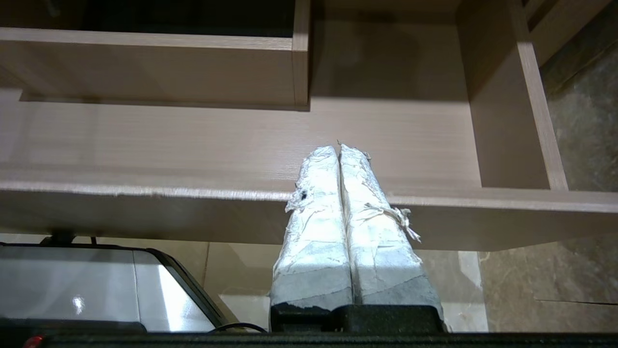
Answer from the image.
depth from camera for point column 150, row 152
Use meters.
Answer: about 0.427 meters
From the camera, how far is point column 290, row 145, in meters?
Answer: about 0.437 meters
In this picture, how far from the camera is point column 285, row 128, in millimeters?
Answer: about 445 millimeters
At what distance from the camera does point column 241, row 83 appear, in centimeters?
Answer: about 40.6 centimeters
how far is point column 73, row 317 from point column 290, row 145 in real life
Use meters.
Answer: about 0.342 meters
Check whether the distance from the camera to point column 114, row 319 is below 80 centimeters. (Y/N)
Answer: Y
